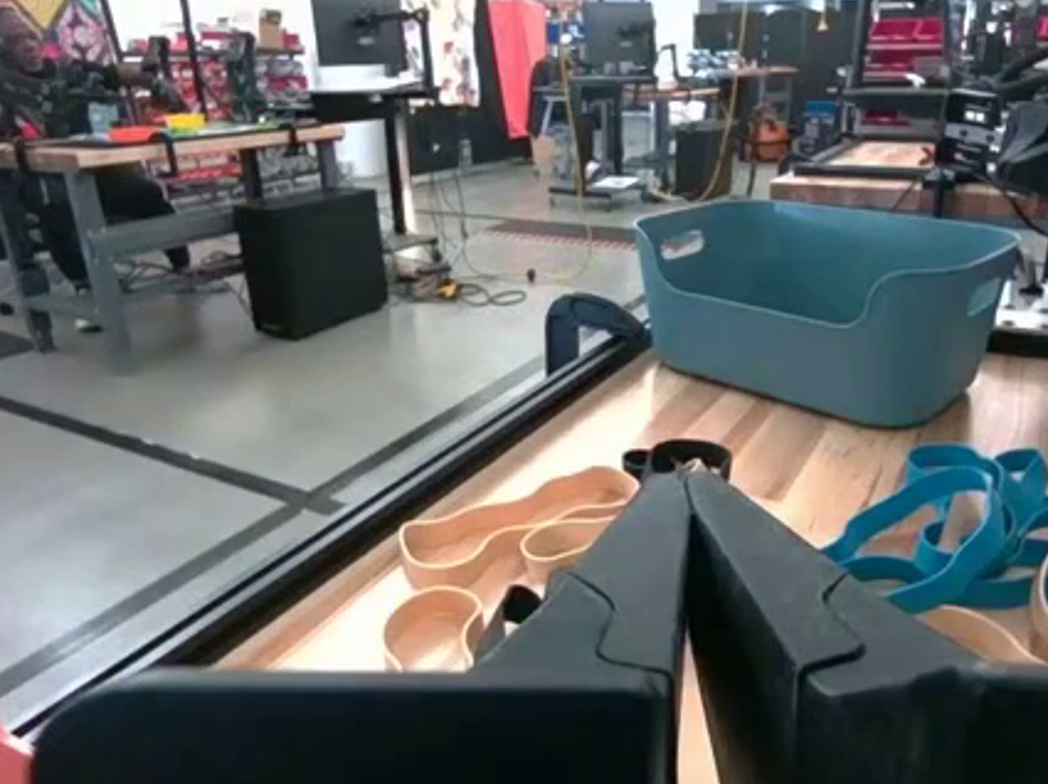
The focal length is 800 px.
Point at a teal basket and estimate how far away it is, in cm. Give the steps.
Pixel: (800, 334)
Opposite edges: (646, 291), (989, 332)
Apparent size = √((989 − 646)² + (332 − 291)²) = 345 px
Physical size ≈ 25.5 cm
Distance = focal length × physical size / apparent size = 800 × 25.5 / 345 = 59.1 cm
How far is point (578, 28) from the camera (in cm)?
478.2
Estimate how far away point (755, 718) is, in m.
0.07
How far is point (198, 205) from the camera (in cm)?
363.8
